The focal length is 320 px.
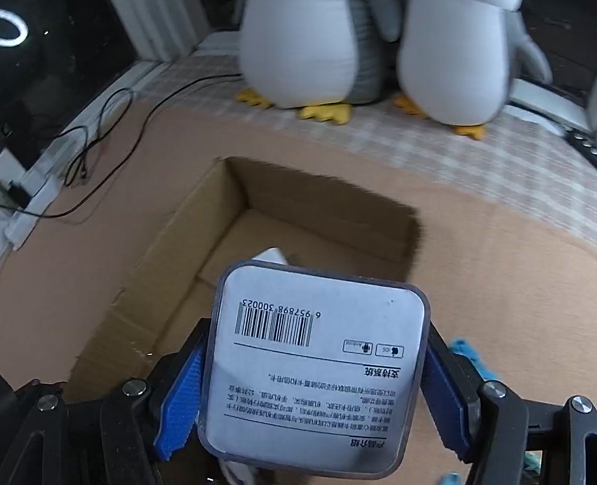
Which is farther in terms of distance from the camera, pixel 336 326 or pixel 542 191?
pixel 542 191

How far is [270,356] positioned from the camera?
0.303 feet

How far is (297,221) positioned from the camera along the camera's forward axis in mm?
269

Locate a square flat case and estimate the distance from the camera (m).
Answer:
(317, 362), 0.091 m

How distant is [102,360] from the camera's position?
20.1 cm

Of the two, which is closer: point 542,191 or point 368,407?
point 368,407

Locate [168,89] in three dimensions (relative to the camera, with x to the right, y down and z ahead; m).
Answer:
(-0.221, -0.254, 0.468)

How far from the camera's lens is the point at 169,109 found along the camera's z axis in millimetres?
429

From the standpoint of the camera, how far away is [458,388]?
0.235ft

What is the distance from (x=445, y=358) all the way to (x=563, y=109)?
0.394 metres

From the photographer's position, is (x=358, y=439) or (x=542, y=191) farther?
(x=542, y=191)

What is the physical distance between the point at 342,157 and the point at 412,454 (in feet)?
0.877

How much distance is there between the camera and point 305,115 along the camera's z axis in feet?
1.139

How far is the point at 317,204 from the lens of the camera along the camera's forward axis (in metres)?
0.242

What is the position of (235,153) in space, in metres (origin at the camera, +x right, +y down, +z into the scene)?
(-0.070, -0.098, 0.344)

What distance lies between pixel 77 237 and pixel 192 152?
0.598 feet

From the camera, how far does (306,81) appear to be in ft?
1.029

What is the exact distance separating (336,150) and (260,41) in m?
0.151

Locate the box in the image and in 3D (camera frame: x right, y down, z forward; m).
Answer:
[185,252], at (-0.091, 0.008, 0.250)
